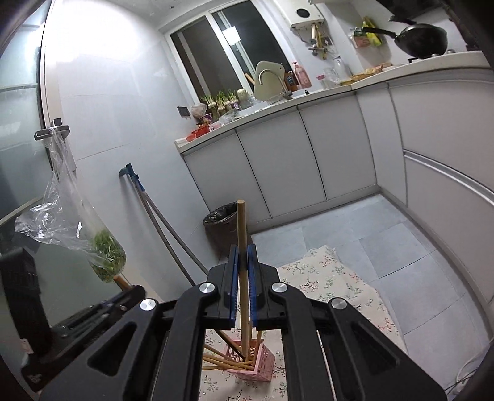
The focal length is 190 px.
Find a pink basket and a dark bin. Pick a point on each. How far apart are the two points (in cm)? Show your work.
Pink basket: pixel (265, 364), depth ≈ 27.1 cm
Dark bin: pixel (220, 223), depth ≈ 109.1 cm
Offset across the image ≈ 26.7 cm
Depth offset = 109.1 - 27.1 = 82.0 cm
Straight-line distance = sqrt(offset across the image^2 + depth offset^2) = sqrt(26.7^2 + 82.0^2) = 86.2 cm
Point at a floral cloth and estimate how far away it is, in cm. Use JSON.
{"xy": [320, 274], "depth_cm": 48.8}
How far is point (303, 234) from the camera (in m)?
1.152
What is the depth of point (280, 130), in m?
1.069
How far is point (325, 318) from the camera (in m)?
0.062
